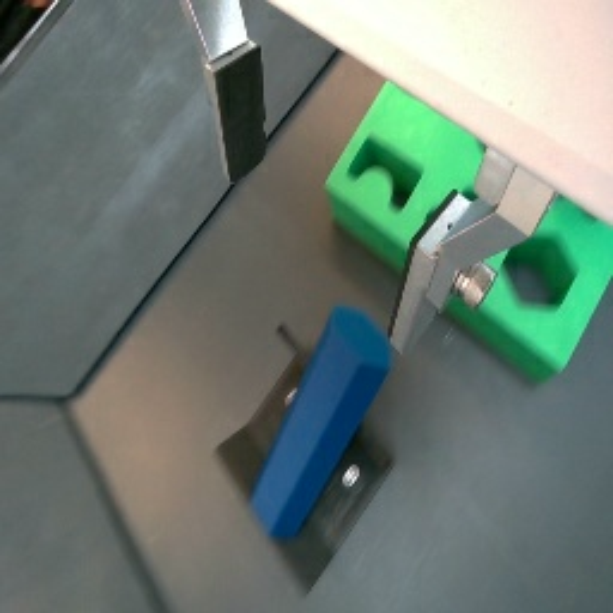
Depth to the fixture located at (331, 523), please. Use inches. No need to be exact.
Looking through the camera, the fixture located at (331, 523) is about 13 in away.
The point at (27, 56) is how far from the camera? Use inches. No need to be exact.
From the viewpoint of this photo, the point at (27, 56) is 14 in away.
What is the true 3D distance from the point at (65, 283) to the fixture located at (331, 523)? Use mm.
In the real scene, the point at (65, 283) and the fixture located at (331, 523) are separated by 334 mm, point to point.
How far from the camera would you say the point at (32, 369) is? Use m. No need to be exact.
Along the camera's viewing axis, the point at (32, 369) is 0.41 m out.
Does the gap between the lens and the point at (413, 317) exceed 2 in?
Yes
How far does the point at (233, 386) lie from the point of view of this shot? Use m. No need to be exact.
The point at (233, 386) sits 0.39 m from the camera.
